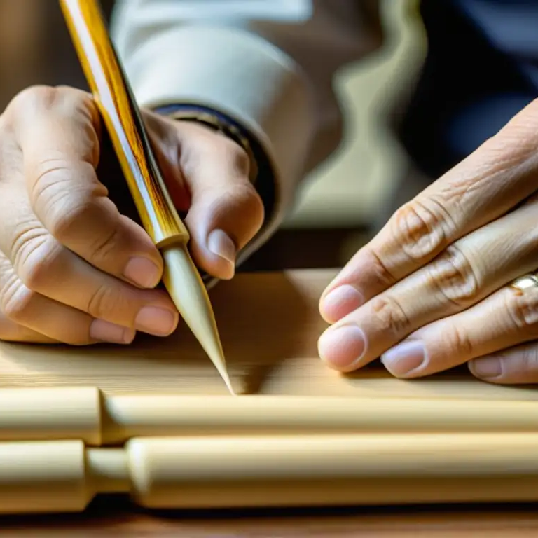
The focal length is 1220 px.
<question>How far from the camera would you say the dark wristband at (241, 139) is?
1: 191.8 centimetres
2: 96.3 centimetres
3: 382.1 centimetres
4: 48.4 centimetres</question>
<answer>4</answer>
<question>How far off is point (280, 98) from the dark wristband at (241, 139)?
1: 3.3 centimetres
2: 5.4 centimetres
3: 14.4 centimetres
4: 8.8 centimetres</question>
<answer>2</answer>
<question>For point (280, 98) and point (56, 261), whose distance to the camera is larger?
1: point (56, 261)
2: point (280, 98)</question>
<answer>2</answer>
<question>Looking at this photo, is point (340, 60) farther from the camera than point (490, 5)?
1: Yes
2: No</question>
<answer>1</answer>
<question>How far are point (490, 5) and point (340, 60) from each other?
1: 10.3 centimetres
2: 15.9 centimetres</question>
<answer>1</answer>
